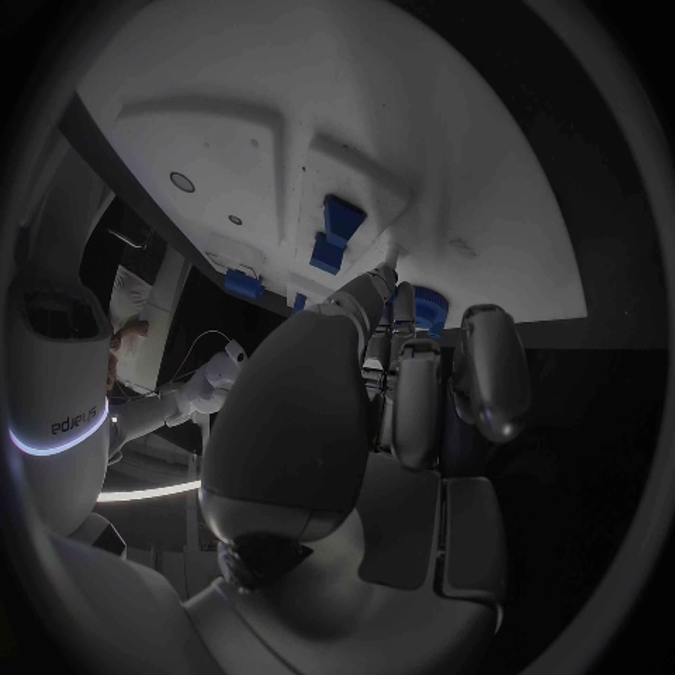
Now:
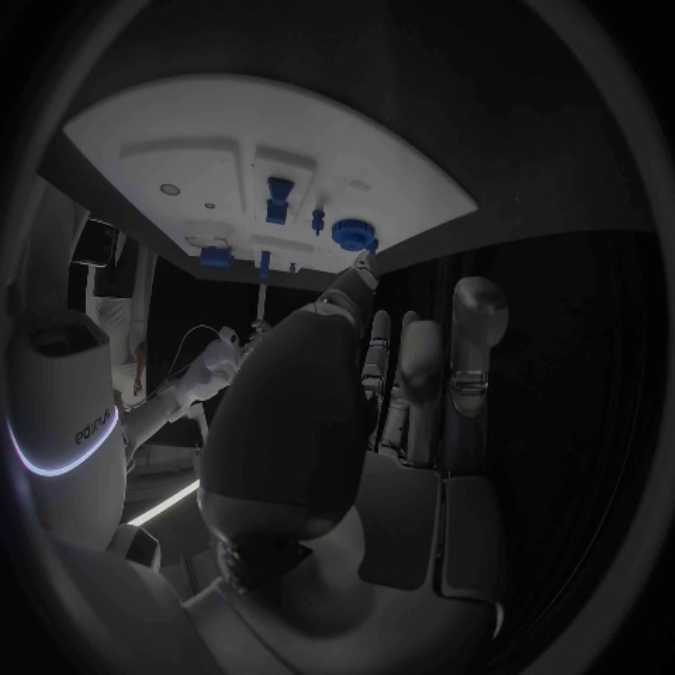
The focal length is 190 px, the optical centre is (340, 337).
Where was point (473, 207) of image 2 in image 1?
[583, 313]
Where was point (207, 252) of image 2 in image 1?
[232, 275]
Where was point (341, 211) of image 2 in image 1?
[417, 276]
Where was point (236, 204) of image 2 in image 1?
[272, 227]
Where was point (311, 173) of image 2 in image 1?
[402, 206]
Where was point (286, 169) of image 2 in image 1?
[361, 186]
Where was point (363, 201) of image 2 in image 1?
[455, 271]
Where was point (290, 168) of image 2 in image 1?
[369, 185]
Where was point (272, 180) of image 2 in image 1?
[332, 201]
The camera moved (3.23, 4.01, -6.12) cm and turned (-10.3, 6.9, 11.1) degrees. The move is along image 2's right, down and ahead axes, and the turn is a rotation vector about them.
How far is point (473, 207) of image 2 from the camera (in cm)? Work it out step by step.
Match in image 1: (583, 313)
Lens distortion: too large to triangulate
Depth by eye ~ 14.5 cm
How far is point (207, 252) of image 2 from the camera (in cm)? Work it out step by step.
Match in image 1: (232, 275)
Lens distortion: too large to triangulate
Depth by eye ~ 28.7 cm
